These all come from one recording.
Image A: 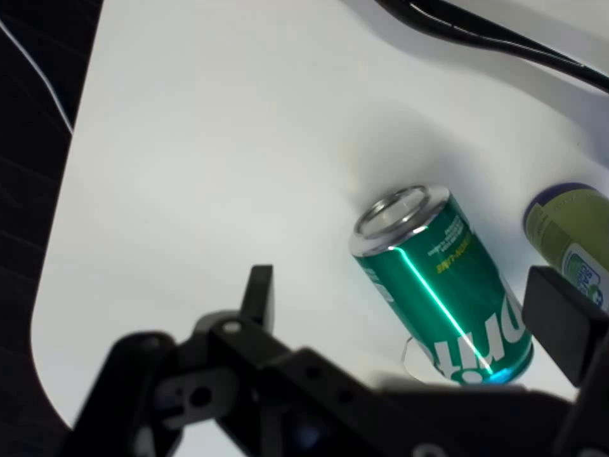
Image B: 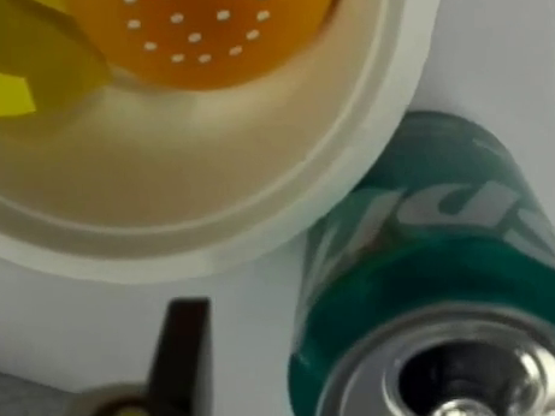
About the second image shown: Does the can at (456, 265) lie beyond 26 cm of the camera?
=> no
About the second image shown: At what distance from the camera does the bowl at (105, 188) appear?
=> Roughly 23.2 cm.
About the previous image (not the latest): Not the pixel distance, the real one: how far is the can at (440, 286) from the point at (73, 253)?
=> About 25.0 cm, straight-line.
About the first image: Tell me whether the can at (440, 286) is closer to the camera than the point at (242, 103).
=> yes
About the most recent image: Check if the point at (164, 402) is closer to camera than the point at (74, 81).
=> yes
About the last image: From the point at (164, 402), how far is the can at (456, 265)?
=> Somewhere around 6.2 cm.
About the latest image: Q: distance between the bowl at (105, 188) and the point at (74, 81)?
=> That's roughly 2.8 cm.
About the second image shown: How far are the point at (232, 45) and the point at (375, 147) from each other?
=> Around 4.7 cm.
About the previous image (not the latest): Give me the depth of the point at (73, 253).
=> About 33.0 cm from the camera.
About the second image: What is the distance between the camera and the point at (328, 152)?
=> The depth is 20.5 cm.
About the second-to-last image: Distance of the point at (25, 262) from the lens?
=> That's 110.1 cm.
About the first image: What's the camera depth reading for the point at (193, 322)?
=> That's 35.7 cm.
